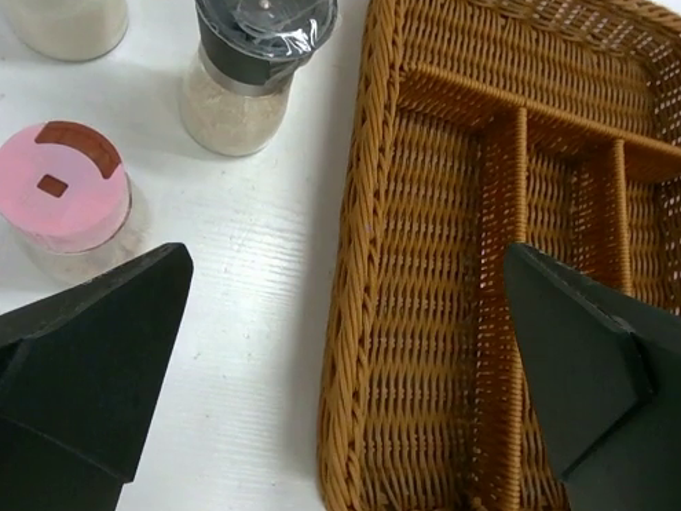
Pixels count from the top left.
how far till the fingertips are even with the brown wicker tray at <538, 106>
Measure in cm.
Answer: About 19.3 cm along the axis.
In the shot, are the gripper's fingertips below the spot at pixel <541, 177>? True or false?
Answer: True.
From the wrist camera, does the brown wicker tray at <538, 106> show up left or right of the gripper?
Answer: Easy: right.
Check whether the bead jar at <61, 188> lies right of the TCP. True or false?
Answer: false
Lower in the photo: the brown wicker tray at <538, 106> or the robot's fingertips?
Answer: In the photo, the robot's fingertips appear lower than the brown wicker tray at <538, 106>.
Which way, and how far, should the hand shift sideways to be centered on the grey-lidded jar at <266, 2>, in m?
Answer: About 0.036 m to the left.
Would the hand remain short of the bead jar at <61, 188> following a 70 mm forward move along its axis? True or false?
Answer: false
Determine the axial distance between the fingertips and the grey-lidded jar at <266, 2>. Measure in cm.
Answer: Roughly 12.7 cm ahead of the tips.
